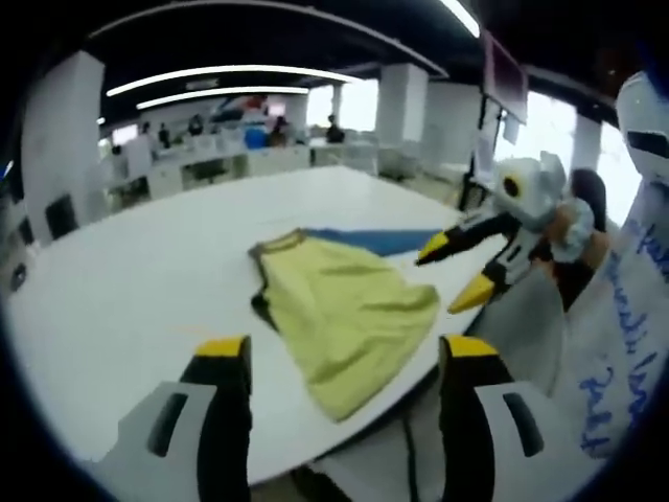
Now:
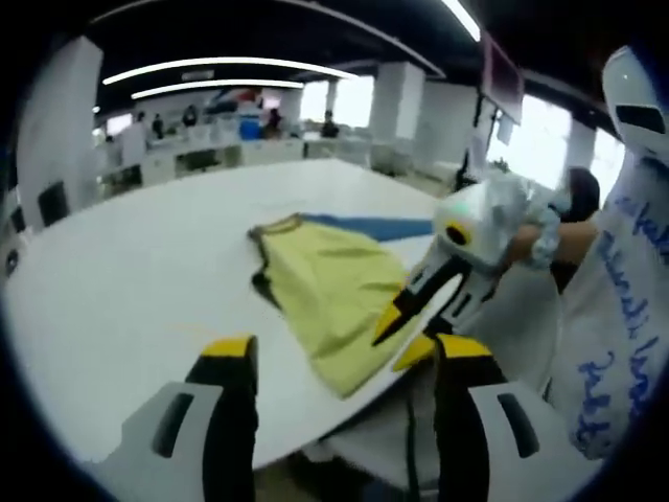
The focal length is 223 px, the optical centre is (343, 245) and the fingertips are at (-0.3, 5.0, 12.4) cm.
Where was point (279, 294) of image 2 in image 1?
[278, 316]
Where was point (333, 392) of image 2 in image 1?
[329, 417]
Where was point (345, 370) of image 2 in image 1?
[342, 395]
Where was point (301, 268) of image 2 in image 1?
[300, 288]
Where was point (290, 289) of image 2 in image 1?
[288, 309]
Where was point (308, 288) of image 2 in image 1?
[307, 309]
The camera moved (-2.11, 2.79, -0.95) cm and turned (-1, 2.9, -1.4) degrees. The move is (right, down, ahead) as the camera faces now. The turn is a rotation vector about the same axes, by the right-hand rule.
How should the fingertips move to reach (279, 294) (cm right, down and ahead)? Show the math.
Match in image 1: (278, 316)
Lens distortion: too large to triangulate
Depth ≈ 34.8 cm
Right of the camera ≈ -10.4 cm
Down from the camera ≈ 8.0 cm
From the fingertips = (right, down, depth) - fingertips = (-10.4, 8.0, 34.8) - (-0.3, 5.0, 12.4) = (-10.1, 3.0, 22.4) cm
Between the fingers? no
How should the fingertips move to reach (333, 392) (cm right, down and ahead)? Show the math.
Match in image 1: (329, 417)
Lens distortion: too large to triangulate
Depth ≈ 22.5 cm
Right of the camera ≈ -1.1 cm
Down from the camera ≈ 17.7 cm
From the fingertips = (right, down, depth) - fingertips = (-1.1, 17.7, 22.5) - (-0.3, 5.0, 12.4) = (-0.8, 12.7, 10.1) cm
Between the fingers? no
